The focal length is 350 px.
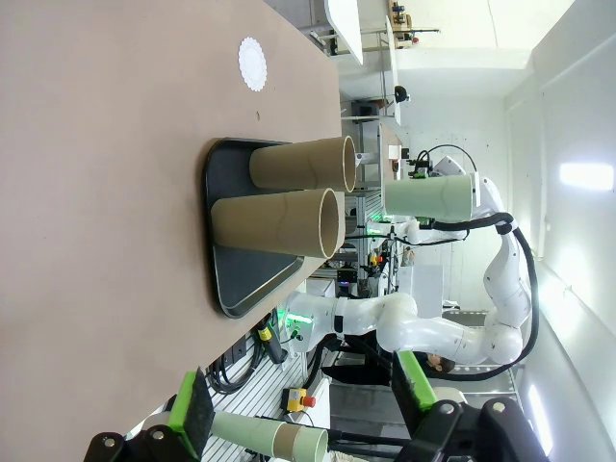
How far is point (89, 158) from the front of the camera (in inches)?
10.35

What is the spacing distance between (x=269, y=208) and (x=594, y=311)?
371.5cm

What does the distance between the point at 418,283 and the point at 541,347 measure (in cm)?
274.6

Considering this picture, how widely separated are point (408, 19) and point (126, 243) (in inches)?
182.25

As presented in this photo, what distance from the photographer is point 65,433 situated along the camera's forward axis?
0.22 m

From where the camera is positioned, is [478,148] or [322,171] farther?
[478,148]

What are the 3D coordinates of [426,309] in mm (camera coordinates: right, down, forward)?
(881, 501, 2326)

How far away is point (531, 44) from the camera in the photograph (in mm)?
3414

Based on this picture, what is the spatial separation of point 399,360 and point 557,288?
4409 millimetres

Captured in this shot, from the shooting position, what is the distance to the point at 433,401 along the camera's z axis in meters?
0.10

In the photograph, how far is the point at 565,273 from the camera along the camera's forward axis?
317.6 centimetres

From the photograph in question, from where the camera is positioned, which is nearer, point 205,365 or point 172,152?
point 172,152

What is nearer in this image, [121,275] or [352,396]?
[121,275]

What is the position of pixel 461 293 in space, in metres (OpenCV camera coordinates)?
(2.241, 0.768, 4.524)

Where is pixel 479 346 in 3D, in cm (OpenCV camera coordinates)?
(50.2, 30.7, 86.8)

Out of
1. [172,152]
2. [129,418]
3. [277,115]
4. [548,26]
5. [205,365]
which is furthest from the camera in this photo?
[548,26]

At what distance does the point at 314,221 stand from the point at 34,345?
0.30 m

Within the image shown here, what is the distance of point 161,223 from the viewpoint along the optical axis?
36.2 centimetres

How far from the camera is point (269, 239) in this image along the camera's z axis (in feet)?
1.34

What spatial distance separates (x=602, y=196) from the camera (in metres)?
2.48

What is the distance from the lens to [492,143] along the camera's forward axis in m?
4.32

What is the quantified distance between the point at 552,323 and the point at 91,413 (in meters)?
4.61

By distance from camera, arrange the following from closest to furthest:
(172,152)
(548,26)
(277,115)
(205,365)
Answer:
(172,152), (205,365), (277,115), (548,26)
